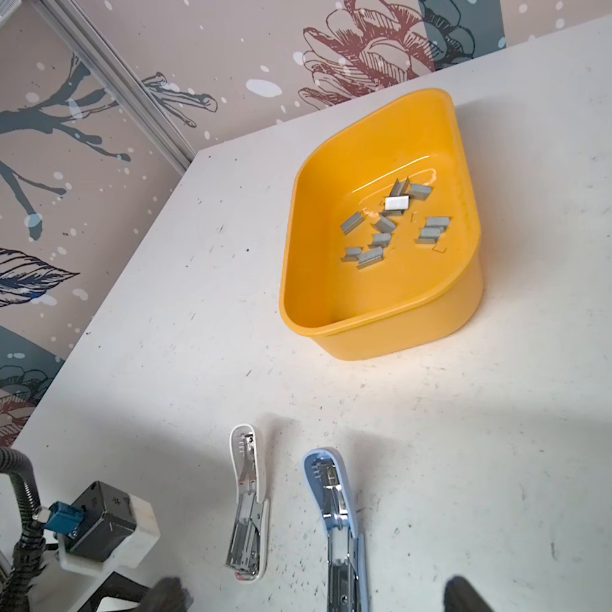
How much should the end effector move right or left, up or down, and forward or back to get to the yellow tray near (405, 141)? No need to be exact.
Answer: right 10 cm, up 9 cm and forward 41 cm
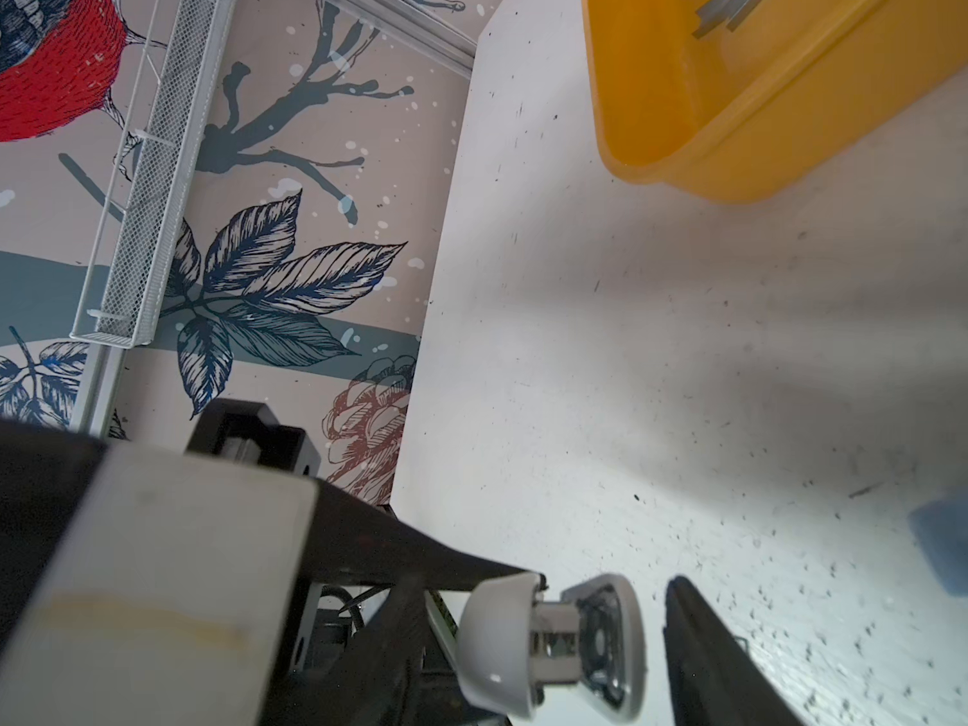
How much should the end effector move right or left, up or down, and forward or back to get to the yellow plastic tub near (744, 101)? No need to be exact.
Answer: right 6 cm, up 9 cm and forward 9 cm
